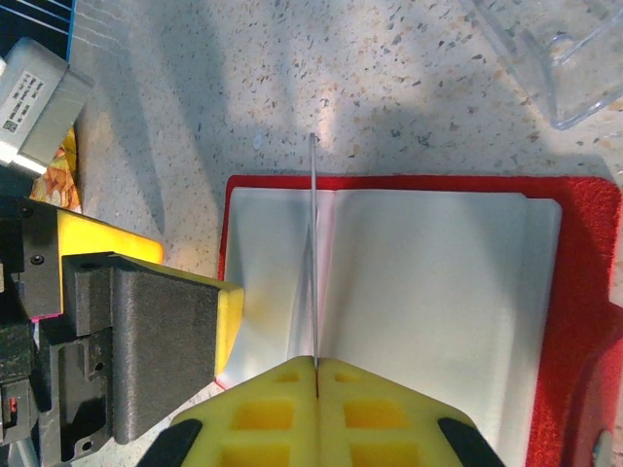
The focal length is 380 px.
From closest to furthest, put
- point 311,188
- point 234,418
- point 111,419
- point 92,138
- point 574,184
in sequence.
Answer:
point 234,418 → point 574,184 → point 111,419 → point 311,188 → point 92,138

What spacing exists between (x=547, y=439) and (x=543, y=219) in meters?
0.055

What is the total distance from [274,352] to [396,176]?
89mm

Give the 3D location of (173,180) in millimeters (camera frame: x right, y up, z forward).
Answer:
(-93, 38, 254)

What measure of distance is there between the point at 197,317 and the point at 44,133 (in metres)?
0.080

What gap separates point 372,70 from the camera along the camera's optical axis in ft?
0.473

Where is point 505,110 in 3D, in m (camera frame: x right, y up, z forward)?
(0.055, 0.036, 0.109)

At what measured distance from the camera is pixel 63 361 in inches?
4.35

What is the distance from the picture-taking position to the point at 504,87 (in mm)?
109

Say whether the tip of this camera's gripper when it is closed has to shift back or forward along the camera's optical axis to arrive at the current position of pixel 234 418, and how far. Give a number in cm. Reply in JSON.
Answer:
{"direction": "back", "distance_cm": 2.7}

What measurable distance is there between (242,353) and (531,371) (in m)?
0.123

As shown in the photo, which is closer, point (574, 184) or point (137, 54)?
point (574, 184)

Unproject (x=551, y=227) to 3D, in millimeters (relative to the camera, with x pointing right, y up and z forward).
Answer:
(60, 3, 96)

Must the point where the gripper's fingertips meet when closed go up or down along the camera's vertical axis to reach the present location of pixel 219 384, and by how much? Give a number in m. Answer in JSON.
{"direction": "down", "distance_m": 0.041}

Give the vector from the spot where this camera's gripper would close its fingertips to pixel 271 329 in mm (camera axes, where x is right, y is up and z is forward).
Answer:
(-20, -6, 74)

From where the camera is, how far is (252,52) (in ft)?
0.663

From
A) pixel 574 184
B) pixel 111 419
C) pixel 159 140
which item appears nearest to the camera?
pixel 574 184

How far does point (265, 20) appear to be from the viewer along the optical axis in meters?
0.197

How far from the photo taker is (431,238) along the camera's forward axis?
0.117 meters

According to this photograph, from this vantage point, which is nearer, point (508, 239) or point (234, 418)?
point (234, 418)

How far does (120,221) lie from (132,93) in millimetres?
110

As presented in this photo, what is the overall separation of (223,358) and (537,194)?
0.120 metres

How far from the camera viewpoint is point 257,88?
0.196 meters

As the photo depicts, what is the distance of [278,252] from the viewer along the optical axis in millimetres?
167

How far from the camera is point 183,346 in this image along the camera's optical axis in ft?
0.430

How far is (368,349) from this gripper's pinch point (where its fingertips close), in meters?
0.042

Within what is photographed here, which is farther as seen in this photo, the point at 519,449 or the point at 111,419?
the point at 111,419
